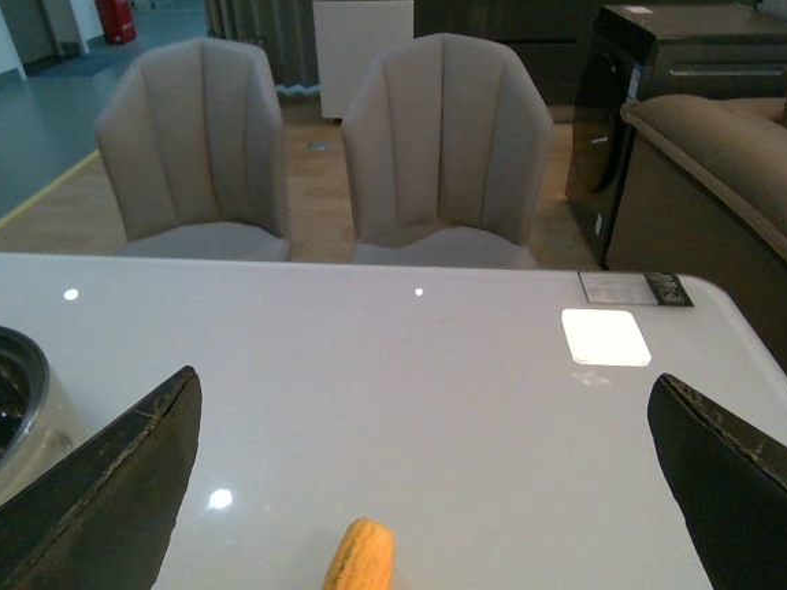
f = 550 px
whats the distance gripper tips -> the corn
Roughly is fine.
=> Around 33 cm, I'd say.
